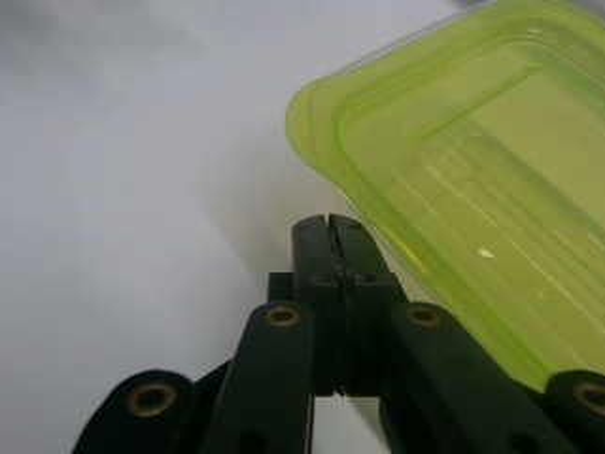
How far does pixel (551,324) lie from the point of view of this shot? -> About 0.136 m.
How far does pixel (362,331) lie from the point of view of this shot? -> About 0.077 m.
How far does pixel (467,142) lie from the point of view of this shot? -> About 0.169 m.
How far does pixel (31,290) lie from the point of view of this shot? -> About 0.123 m.
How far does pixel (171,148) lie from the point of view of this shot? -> About 0.153 m.
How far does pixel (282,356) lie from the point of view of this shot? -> About 0.062 m.
